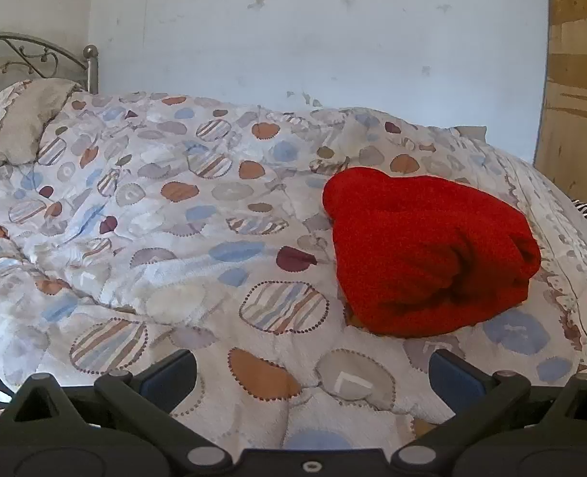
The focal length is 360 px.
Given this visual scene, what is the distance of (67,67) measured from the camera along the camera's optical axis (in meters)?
1.44

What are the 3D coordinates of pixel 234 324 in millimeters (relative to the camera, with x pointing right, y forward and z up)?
(-55, 320, -78)

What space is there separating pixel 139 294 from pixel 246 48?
150.3 cm

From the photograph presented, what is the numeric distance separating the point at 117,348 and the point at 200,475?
0.27 metres

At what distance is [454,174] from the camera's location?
0.70 meters

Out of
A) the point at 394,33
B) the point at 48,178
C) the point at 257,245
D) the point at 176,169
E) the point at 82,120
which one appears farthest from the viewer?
the point at 394,33

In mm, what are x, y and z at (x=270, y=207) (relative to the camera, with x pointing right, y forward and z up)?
(-35, 552, 48)

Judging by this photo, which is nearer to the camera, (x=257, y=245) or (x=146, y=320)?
(x=146, y=320)

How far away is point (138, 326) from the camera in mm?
307

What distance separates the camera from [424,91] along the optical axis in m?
1.47

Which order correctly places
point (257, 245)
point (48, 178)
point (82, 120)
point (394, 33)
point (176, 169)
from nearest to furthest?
point (257, 245), point (176, 169), point (48, 178), point (82, 120), point (394, 33)

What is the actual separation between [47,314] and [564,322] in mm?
557

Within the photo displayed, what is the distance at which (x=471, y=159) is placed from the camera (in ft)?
2.52

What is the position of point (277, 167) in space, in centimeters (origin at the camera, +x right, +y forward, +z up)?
(-3.2, 70.0, 13.9)

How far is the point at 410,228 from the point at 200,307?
0.686 feet

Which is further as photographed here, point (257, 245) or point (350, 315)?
point (257, 245)

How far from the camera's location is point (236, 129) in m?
0.77

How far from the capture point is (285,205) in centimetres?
56.5

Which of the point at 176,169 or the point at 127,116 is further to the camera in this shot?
the point at 127,116

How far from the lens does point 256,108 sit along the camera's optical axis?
839mm

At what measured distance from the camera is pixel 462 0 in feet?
4.15

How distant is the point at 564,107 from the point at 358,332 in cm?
155.4

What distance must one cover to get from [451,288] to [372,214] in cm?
10.0
